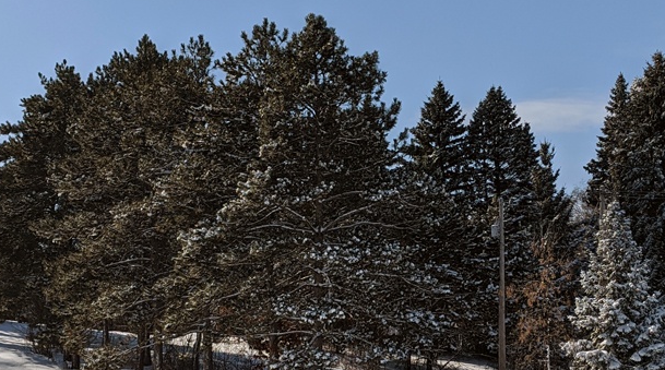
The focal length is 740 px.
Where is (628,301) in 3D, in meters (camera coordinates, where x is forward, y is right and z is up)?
(27.65, 10.99, -4.31)

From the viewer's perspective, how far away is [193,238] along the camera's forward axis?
19289 millimetres

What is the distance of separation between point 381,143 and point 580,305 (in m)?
13.5

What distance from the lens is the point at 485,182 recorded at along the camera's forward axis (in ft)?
129

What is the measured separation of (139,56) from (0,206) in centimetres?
873

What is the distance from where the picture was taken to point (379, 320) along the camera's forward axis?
19077mm

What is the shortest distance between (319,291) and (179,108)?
24.7 feet

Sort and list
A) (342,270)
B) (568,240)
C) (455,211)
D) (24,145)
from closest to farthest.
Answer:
(342,270) < (455,211) < (24,145) < (568,240)

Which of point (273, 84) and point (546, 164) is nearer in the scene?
point (273, 84)

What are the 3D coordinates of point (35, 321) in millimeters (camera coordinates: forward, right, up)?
(31353, -12330, -5637)

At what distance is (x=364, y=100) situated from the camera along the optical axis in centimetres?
2002

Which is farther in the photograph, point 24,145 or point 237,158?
point 24,145

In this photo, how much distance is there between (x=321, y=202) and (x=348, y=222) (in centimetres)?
94

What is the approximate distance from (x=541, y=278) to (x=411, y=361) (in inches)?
302

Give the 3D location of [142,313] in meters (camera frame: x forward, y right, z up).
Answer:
(23.30, -5.88, -3.97)

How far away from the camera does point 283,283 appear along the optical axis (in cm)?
1930

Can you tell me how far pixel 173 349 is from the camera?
28348 mm

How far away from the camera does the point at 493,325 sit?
119 ft

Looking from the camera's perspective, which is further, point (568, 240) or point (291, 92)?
point (568, 240)

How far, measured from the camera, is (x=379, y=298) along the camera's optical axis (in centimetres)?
1949

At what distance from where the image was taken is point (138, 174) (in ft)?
78.1

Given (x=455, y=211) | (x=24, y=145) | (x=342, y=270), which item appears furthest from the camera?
(x=24, y=145)

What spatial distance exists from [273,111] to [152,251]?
332 inches
